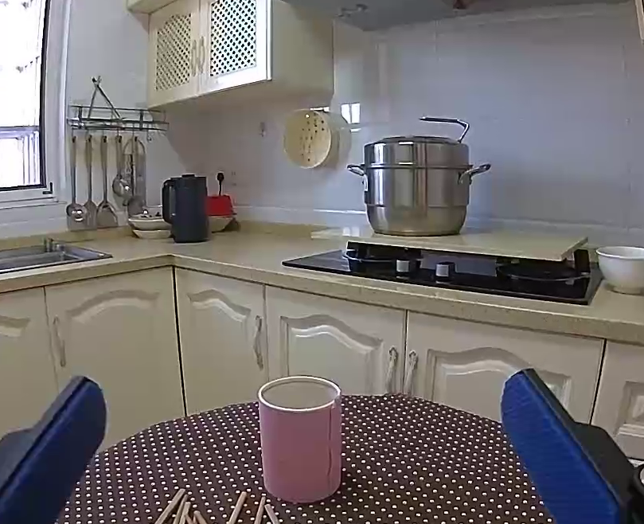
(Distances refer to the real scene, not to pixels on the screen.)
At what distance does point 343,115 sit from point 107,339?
107.7 centimetres

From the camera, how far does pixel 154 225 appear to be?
1791mm

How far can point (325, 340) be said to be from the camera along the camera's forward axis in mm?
1151

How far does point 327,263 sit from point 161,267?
0.547 meters

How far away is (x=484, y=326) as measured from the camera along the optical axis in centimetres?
88.8

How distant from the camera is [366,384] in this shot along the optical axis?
108.9 centimetres

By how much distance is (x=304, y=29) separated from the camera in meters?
1.566

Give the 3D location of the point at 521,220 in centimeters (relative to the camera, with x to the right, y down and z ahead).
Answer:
(57.8, -11.7, 134.8)

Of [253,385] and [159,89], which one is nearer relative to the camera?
[253,385]

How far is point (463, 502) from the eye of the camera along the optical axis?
44.5 cm

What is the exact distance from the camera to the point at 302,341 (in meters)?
1.206

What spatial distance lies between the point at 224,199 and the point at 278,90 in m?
0.551

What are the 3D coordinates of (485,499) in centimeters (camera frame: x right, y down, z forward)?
(16.9, 24.4, 44.4)

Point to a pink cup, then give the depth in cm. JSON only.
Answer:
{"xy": [299, 440], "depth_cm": 43.9}

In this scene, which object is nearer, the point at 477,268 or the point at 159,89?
the point at 477,268

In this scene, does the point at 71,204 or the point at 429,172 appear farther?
the point at 71,204

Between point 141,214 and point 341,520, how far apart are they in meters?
1.704

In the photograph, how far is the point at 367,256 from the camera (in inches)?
48.99
